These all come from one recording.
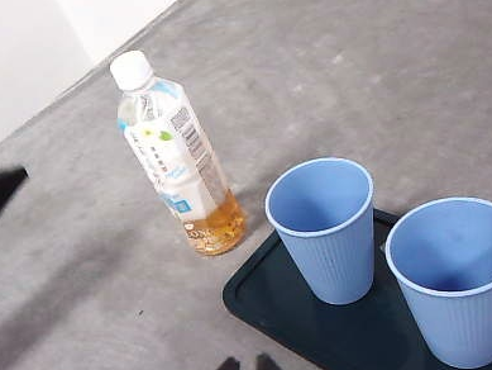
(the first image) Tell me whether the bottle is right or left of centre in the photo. left
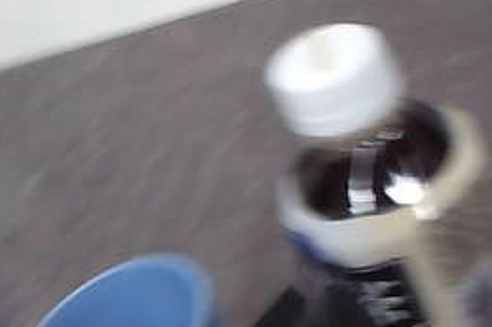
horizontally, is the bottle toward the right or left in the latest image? right
